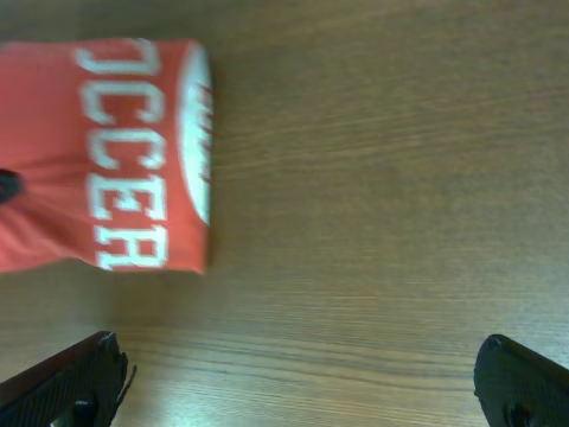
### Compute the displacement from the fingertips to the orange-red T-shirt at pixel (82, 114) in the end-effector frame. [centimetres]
Left 15.5 centimetres, up 2.2 centimetres, forward 20.2 centimetres

